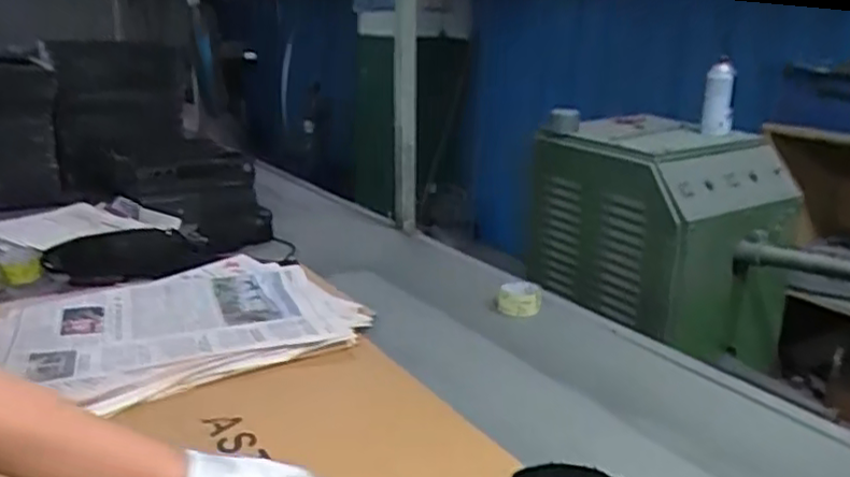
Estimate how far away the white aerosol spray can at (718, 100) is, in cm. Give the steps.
Opposite edges: (722, 55), (716, 136)
Real size ~ 18.2 cm
Apparent size = sqrt((722 - 716)**2 + (136 - 55)**2) = 81 px
Focal length ~ 710 px
Depth = focal length * real size / apparent size = 710 * 18.2 / 81 = 159.5 cm
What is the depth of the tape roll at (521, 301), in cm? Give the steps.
Opposite edges: (496, 299), (542, 299)
Real size ~ 9.1 cm
Apparent size = 542 - 496 = 46 px
Depth = focal length * real size / apparent size = 710 * 9.1 / 46 = 140.5 cm
